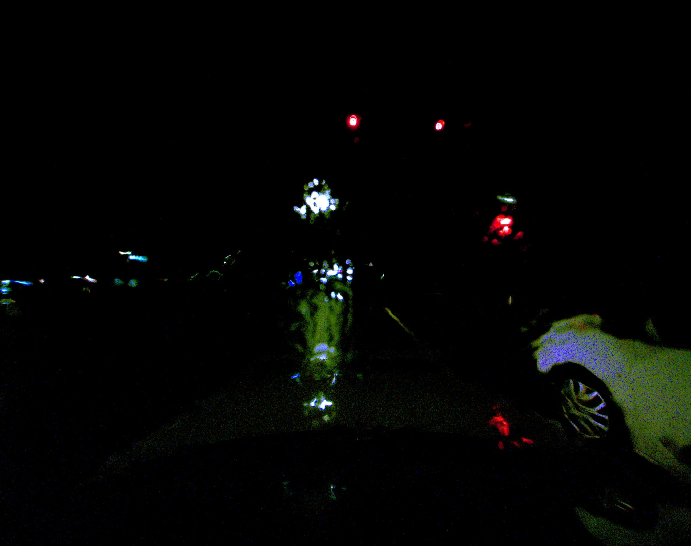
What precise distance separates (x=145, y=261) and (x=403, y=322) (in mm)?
19822

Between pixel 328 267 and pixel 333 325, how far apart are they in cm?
2116

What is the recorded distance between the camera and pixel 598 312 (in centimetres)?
222

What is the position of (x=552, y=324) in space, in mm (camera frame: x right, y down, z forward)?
(1930, 502, 2466)

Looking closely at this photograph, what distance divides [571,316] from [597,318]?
0.87 feet

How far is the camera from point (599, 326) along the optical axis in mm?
2158

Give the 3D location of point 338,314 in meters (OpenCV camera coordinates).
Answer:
(-0.41, 1.52, 9.25)

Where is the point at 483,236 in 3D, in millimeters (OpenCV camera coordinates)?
(9649, -2484, 18754)

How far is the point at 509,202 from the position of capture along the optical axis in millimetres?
8654

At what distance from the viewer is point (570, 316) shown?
2.40 metres

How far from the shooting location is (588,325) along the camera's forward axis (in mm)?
2265

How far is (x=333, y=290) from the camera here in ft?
93.2

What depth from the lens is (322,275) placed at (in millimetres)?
28482

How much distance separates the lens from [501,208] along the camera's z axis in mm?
9217

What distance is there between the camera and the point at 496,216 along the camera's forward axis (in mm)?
9523
